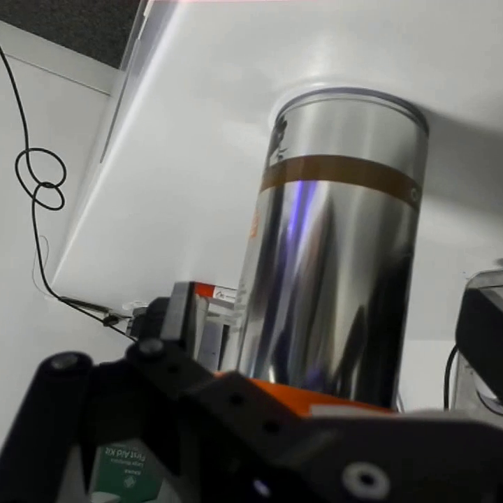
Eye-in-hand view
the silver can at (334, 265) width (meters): 0.07
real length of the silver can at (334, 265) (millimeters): 125
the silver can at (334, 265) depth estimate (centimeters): 18
